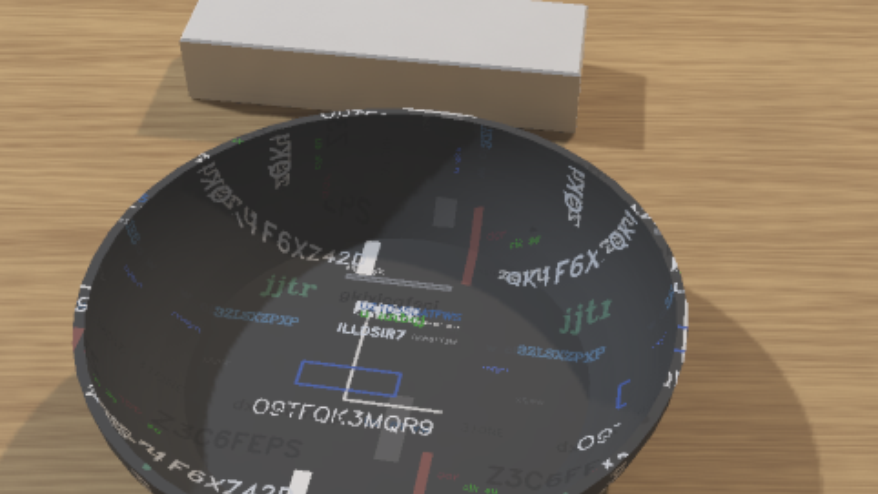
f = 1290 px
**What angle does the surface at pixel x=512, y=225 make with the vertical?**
approx. 44 degrees

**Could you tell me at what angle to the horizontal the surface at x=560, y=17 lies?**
approx. 0 degrees

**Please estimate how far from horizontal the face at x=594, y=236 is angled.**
approx. 59 degrees

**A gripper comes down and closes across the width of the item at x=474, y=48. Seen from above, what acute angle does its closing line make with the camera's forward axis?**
approx. 8 degrees

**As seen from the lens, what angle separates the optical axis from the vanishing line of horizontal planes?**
approx. 43 degrees

